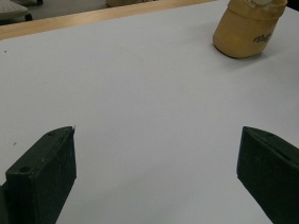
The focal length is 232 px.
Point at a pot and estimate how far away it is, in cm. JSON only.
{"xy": [248, 28], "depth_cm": 31.7}
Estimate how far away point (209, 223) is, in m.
0.18
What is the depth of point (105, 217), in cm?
17.7
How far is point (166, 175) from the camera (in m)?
0.21
